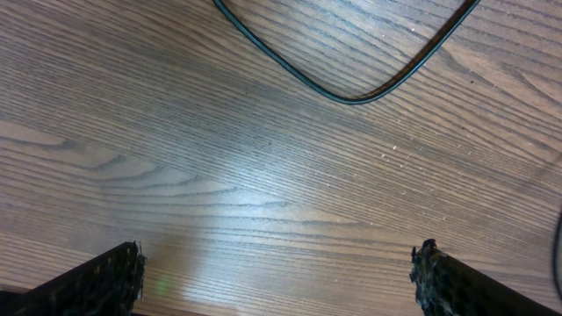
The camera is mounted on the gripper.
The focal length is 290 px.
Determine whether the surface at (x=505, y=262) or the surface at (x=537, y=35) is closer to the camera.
the surface at (x=537, y=35)

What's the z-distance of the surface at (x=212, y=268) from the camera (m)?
~0.290 m

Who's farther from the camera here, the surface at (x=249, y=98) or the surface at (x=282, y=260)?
the surface at (x=282, y=260)

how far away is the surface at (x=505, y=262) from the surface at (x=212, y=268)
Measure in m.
~0.308 m

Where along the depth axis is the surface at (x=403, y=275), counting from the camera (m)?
~0.305 m

